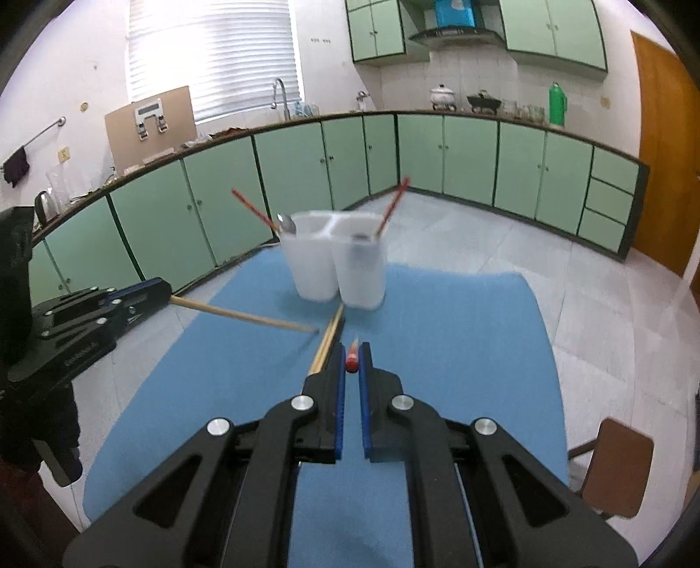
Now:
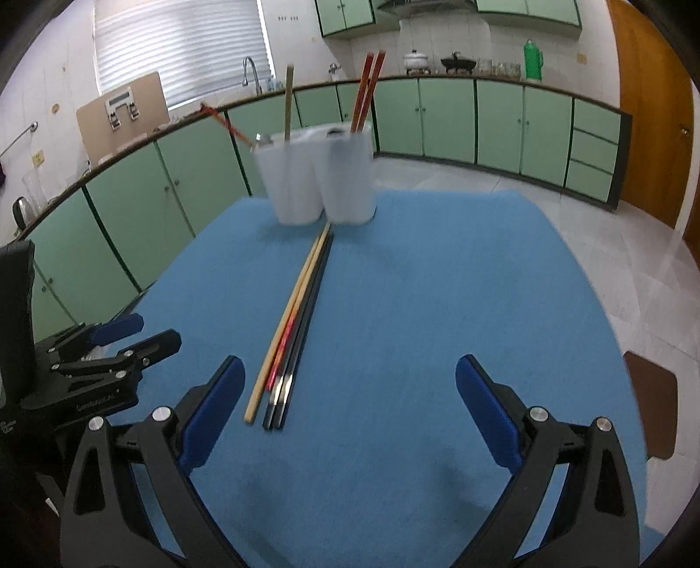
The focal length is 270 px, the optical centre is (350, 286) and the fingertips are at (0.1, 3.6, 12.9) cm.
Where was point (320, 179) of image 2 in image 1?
[339, 270]
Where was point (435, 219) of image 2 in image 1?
[434, 308]
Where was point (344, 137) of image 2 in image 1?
[365, 243]
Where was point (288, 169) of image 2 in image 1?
[309, 256]
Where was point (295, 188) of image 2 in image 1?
[315, 271]
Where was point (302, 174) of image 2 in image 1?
[322, 262]
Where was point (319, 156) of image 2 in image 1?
[339, 252]
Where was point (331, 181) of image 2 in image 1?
[349, 275]
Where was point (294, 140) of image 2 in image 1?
[317, 235]
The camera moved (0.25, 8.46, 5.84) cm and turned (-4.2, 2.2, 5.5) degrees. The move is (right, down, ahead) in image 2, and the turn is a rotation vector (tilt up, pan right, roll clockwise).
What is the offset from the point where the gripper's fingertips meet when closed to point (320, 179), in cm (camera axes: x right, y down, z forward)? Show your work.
Match in image 1: (339, 270)
Lens distortion: too large to triangulate
Depth ≈ 31.8 cm
Right of the camera ≈ -3.8 cm
Down from the camera ≈ -13.4 cm
From the fingertips = (right, down, depth) − fingertips = (-3.8, -13.4, 31.8) − (0.1, 3.6, 12.9) = (-3.9, -17.0, 18.9) cm
Would the fingertips close on that exact spot? no
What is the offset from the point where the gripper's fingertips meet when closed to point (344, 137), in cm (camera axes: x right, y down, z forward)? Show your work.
Match in image 1: (365, 243)
Lens distortion: too large to triangulate
Depth ≈ 26.5 cm
Right of the camera ≈ -0.7 cm
Down from the camera ≈ -16.4 cm
From the fingertips = (right, down, depth) − fingertips = (-0.7, -16.4, 26.5) − (0.1, 3.6, 12.9) = (-0.8, -20.0, 13.6) cm
Would the fingertips close on that exact spot? no
